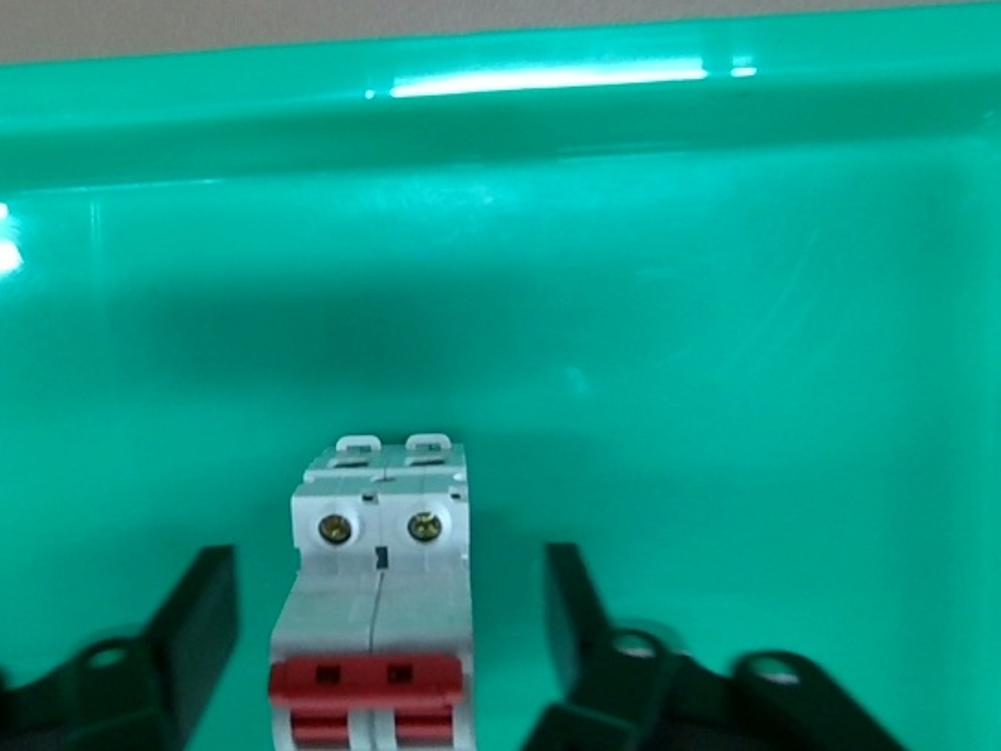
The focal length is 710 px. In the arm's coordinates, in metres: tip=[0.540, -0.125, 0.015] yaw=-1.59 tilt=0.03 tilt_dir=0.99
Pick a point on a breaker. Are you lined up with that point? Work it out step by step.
Breaker: at (379, 614)
Where the gripper would land: (389, 571)
Gap right in the picture ≈ 0.001 m
Gap up in the picture ≈ 0.009 m, after correcting for the viewing angle (in raw pixels, the point is below the landing spot)
Picture right, in the arm's axes = (cos(yaw), sin(yaw)) = (cos(-1.59), sin(-1.59)) = (-0.019, -1.000)
Picture up, in the arm's axes = (-sin(yaw), cos(yaw)) = (1.000, -0.019)
Move = gap right × picture right + gap up × picture up = 0.001 × (-0.019, -1.000) + 0.009 × (1.000, -0.019) = (0.009, -0.001) m
Target = tip + move = (0.540, -0.125) + (0.009, -0.001) = (0.549, -0.126) m
Distance to move = √(0.009² + (-0.001)²) = 0.009 m
Lined up (within 0.02 m)? 0.009 < 0.02, so yes
